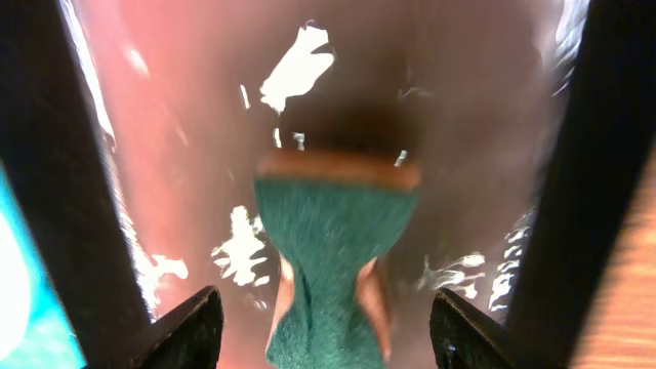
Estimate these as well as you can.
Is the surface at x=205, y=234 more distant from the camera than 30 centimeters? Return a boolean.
false

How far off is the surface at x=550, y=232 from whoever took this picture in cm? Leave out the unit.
13.7

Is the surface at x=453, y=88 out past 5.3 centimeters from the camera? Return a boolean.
true

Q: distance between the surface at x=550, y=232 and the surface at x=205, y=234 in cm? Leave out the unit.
15.0

